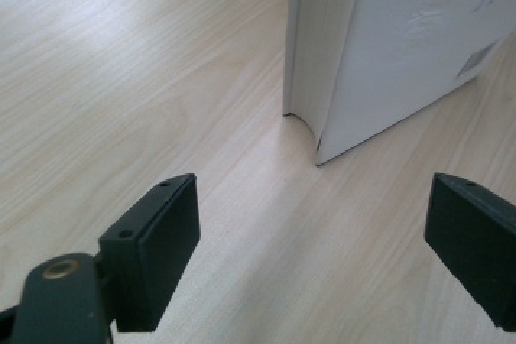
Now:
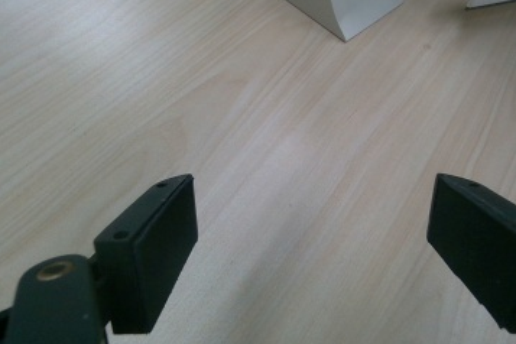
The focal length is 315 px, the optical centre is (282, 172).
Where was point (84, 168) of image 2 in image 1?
[88, 142]
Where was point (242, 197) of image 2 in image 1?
[238, 171]
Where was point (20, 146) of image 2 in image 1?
[28, 121]
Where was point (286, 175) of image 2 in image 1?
[282, 151]
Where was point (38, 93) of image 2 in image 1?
[45, 72]
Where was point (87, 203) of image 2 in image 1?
[91, 174]
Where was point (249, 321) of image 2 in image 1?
[243, 286]
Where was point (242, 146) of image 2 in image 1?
[239, 124]
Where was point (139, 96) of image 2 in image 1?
[142, 76]
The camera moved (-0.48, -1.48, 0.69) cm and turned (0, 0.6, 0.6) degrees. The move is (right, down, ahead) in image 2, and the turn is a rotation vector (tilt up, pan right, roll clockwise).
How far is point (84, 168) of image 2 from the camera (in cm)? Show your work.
In image 1: (88, 142)
Lens distortion: small
Without the rotation = (88, 142) rotated by (0, -0.6, -0.6) degrees = (83, 144)
Shift in y = 144 - 168 = -24 px
Pixels from centre = 144 - 172 = -28 px
Depth = (focal length * move down - pixels from centre * move ahead) / shift = (315 * (-1.48) - (-28) * 0.69) / (-24) = (-466.2 - (-19.32)) / (-24) = -446.88 / (-24) = 18.6 cm
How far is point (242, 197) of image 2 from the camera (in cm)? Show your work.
In image 1: (238, 171)
Lens distortion: small
Without the rotation = (238, 171) rotated by (0, -0.6, -0.6) degrees = (235, 171)
Shift in y = 171 - 197 = -26 px
Pixels from centre = 171 - 172 = -1 px
Depth = (focal length * move down - pixels from centre * move ahead) / shift = (315 * (-1.48) - (-1) * 0.69) / (-26) = (-466.2 - (-0.69)) / (-26) = -465.51 / (-26) = 17.9 cm
